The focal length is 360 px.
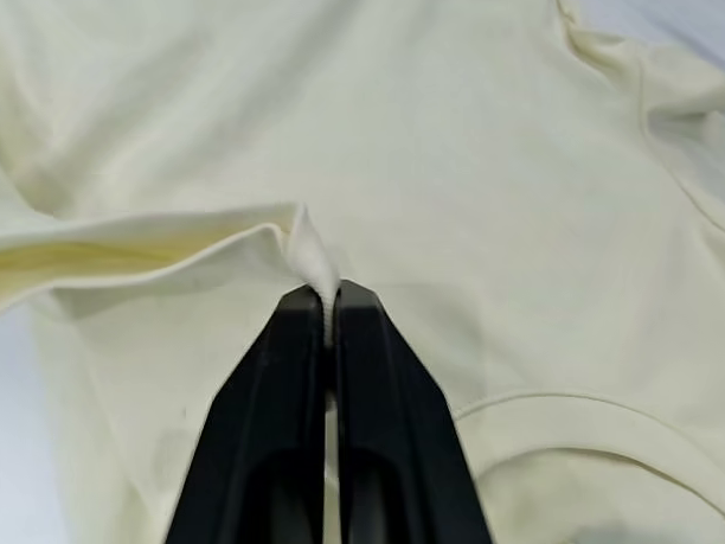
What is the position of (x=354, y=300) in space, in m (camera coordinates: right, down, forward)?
(-0.002, 0.006, 0.080)

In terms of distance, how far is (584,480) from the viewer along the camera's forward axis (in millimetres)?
116

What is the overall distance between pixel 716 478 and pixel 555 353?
0.064 meters

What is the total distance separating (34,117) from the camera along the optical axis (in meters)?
0.149

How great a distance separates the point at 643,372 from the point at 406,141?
0.455ft

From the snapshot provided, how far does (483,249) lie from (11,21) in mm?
253

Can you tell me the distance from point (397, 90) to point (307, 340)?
163 millimetres

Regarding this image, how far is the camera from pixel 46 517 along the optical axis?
0.323ft

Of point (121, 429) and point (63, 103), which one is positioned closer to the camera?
point (121, 429)

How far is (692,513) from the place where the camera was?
0.115m

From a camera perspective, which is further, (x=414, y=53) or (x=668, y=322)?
(x=414, y=53)

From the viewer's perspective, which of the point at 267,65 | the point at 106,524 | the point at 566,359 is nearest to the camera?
the point at 106,524

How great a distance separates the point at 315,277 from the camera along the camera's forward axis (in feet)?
0.314

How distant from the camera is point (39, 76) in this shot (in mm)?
159

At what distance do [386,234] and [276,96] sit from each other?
89 millimetres

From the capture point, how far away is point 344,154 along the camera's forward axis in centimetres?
16.6

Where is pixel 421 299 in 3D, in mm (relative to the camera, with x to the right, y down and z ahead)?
(23, 11, 140)

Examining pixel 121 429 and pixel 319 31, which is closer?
pixel 121 429

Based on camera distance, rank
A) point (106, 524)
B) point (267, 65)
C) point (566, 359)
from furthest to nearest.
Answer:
point (267, 65), point (566, 359), point (106, 524)

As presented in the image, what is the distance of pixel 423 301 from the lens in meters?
0.140

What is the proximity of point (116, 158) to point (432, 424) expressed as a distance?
16.1 cm

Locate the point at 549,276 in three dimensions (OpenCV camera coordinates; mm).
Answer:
(79, 2, 154)

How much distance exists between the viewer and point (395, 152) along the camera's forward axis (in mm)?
171
